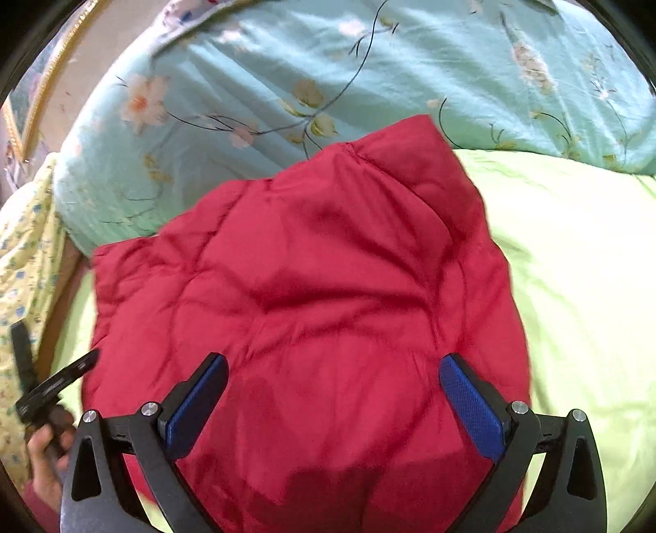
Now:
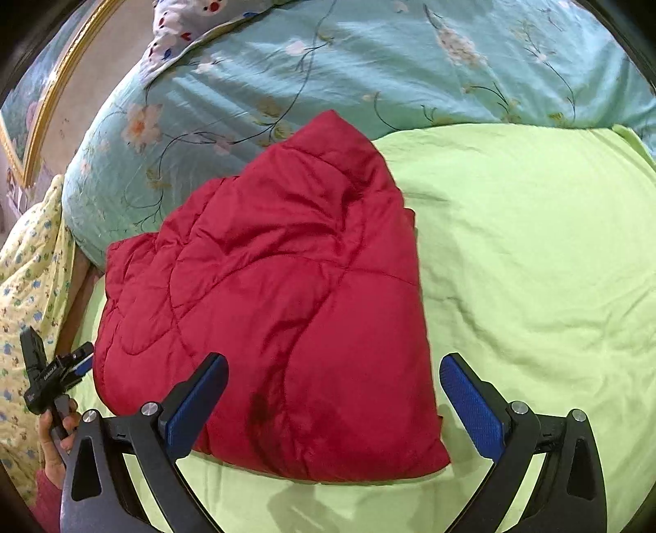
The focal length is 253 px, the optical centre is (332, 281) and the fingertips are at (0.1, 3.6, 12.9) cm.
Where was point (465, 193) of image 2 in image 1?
[540, 244]
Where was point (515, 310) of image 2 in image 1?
[584, 395]
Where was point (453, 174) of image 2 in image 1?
[524, 216]
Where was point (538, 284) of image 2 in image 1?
[606, 368]
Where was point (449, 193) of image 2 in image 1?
[522, 241]
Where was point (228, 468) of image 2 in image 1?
out of view
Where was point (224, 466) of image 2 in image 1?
out of view
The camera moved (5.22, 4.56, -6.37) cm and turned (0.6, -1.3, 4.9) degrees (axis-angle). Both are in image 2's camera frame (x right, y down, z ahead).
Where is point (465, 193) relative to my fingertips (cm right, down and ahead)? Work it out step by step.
Same point in image 1: (540, 244)
Lens distortion: too large to triangulate
Depth by eye: about 23.1 cm
Right of the camera: about 14.3 cm
Down from the camera: about -9.4 cm
Offset = (right, down, depth) - fingertips = (14.3, -9.4, 23.1) - (0.1, 3.6, 12.9) = (14.2, -13.0, 10.2) cm
Between the fingers? no
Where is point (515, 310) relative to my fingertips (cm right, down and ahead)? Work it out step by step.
Same point in image 1: (584, 395)
Lens distortion: too large to triangulate
Depth by eye: about 15.5 cm
Right of the camera: about 14.0 cm
Down from the camera: about 2.2 cm
Offset = (right, down, depth) - fingertips = (14.0, 2.2, 15.5) - (0.1, 3.6, 12.9) = (13.9, -1.4, 2.6) cm
Between the fingers? no
